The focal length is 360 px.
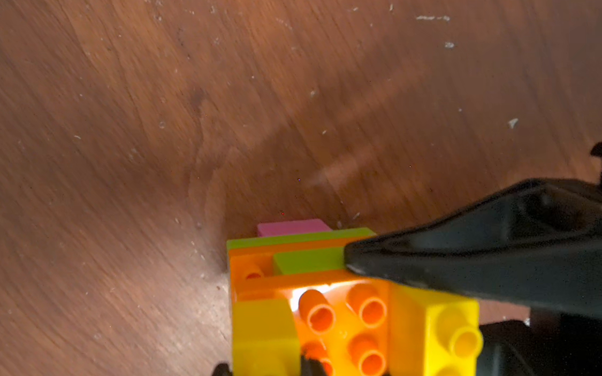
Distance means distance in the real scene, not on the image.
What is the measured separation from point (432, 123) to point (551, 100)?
0.075 meters

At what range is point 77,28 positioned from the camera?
0.134 m

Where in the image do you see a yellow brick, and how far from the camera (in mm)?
(264, 332), 84 mm

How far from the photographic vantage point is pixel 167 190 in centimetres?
15.6

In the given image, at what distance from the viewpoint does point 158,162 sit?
6.01 inches

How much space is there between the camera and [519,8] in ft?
0.632

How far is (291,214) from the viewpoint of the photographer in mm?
175

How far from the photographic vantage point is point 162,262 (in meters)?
0.161

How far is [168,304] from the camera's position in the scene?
0.165 metres

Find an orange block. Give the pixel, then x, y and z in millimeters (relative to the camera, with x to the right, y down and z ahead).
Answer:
[342, 332], at (13, 43, 120)

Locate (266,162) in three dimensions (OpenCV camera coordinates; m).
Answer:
(-0.017, -0.011, 0.167)

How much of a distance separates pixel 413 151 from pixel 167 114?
122 millimetres

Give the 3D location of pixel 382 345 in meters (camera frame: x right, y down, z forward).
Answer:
(0.026, 0.048, 0.123)

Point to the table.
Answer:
(42, 61)

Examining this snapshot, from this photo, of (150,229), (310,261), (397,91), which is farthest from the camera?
(397,91)

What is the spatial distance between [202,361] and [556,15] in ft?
0.814

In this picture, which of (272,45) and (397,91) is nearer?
(272,45)

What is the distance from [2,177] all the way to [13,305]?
0.169 ft

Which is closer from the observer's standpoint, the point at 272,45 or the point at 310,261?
the point at 310,261

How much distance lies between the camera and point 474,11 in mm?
185
